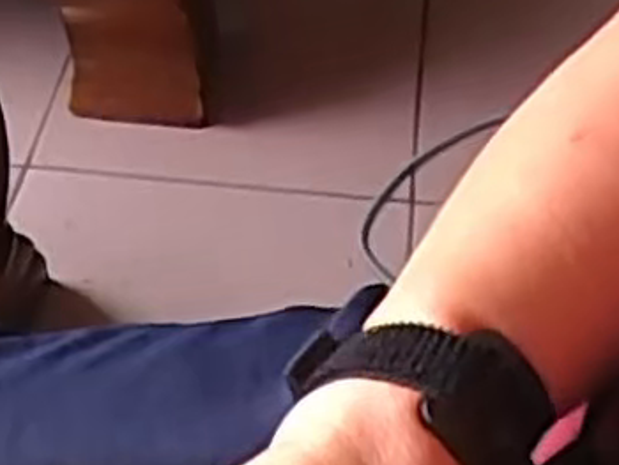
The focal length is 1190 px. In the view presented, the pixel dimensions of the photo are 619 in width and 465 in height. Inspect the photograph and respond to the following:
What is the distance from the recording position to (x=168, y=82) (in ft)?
4.09

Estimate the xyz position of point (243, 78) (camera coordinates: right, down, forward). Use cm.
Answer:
(-8.5, -19.7, 151.4)

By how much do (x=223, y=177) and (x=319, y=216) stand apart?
111 mm

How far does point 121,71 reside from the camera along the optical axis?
123.9cm

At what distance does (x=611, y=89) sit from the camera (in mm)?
370

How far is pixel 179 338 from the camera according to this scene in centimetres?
48.8

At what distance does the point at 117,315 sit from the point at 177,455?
0.70 m

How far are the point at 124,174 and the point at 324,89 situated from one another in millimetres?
421

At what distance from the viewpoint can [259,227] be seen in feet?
3.93

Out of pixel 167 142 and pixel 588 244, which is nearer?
pixel 588 244

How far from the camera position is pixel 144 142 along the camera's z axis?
1262 millimetres

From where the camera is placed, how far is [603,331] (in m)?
0.34

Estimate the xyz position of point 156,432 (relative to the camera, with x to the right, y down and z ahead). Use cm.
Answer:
(-5.7, 7.4, 44.4)

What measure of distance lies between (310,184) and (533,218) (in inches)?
35.05

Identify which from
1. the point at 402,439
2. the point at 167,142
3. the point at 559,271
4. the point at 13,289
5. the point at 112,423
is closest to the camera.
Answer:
the point at 402,439

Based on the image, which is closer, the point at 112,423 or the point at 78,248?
the point at 112,423

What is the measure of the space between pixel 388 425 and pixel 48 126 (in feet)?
3.39

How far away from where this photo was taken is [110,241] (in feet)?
3.85

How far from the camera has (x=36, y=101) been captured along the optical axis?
1.42 metres

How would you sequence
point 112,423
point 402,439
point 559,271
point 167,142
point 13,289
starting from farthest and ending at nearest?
point 167,142
point 13,289
point 112,423
point 559,271
point 402,439

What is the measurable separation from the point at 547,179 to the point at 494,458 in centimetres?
8.7

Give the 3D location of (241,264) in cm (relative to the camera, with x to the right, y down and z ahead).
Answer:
(-6.7, 3.1, 117.4)
